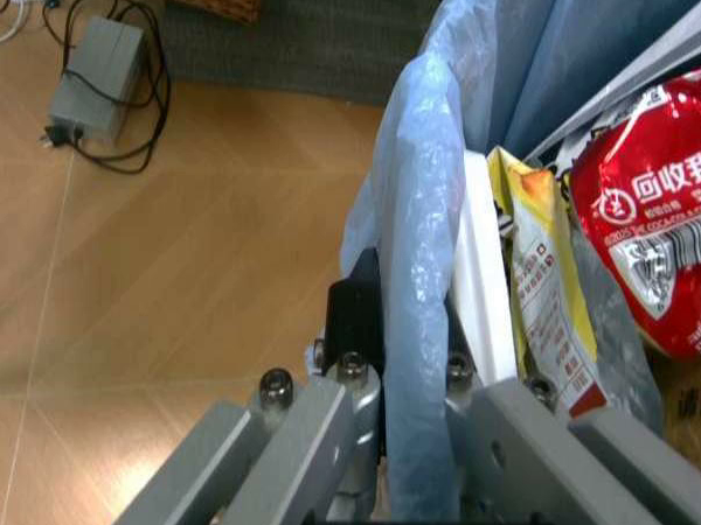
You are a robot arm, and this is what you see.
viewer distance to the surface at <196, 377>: 75.9 centimetres
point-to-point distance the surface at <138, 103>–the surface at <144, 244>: 29.4 centimetres
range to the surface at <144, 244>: 81.9 centimetres
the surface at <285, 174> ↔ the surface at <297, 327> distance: 29.9 centimetres
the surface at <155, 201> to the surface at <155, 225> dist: 4.8 centimetres
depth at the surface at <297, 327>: 83.5 centimetres
